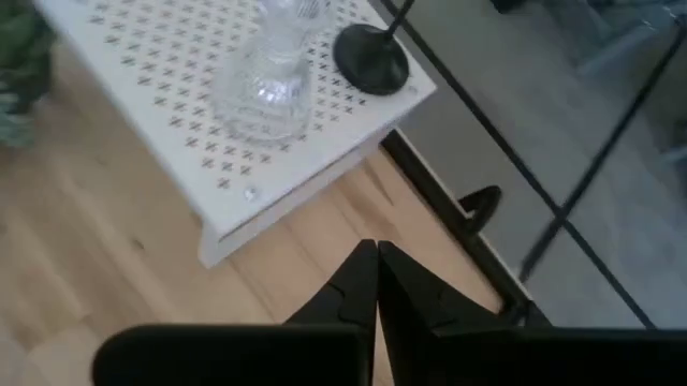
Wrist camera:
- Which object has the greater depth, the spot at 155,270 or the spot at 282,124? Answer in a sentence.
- Of the spot at 155,270 and the spot at 282,124, the more distant from the viewpoint is the spot at 155,270.
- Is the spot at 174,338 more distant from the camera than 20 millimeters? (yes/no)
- Yes.
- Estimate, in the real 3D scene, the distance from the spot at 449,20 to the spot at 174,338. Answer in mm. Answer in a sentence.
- The actual distance between the spot at 449,20 and the spot at 174,338 is close to 2197 millimeters.
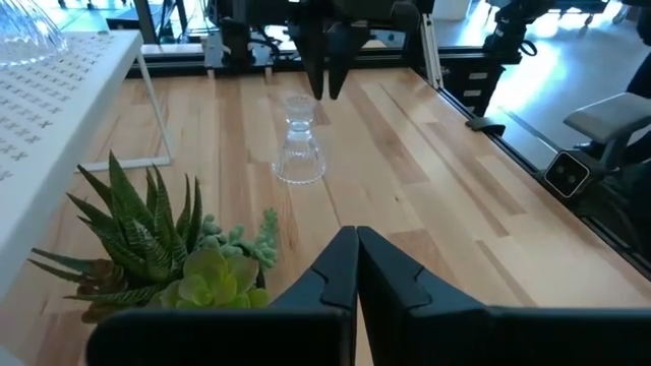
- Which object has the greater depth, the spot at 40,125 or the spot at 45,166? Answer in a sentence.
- Of the spot at 40,125 and the spot at 45,166, the more distant from the viewpoint is the spot at 40,125.
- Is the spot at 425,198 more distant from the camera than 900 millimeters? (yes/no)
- No.
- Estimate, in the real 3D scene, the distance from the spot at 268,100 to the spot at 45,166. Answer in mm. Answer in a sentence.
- The actual distance between the spot at 268,100 and the spot at 45,166 is close to 461 millimeters.
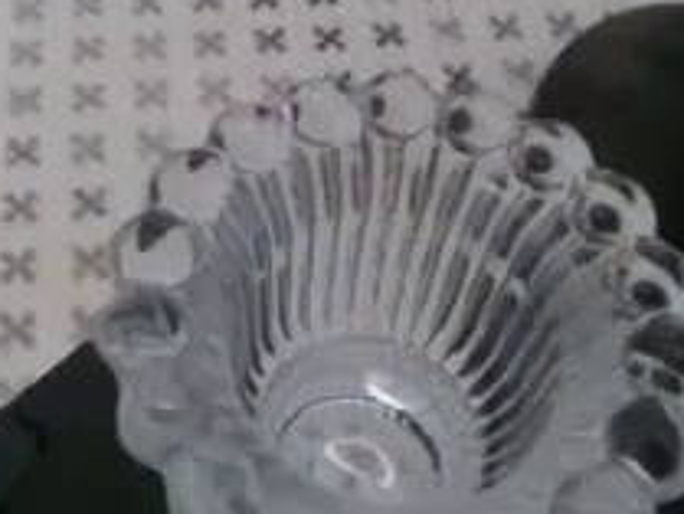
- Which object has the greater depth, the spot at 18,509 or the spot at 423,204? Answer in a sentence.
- Of the spot at 18,509 and the spot at 423,204, the more distant from the viewpoint is the spot at 423,204.
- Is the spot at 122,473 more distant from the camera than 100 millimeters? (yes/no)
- No.
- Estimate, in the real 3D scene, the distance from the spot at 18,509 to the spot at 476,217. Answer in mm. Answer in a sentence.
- The actual distance between the spot at 18,509 and the spot at 476,217 is close to 43 millimeters.
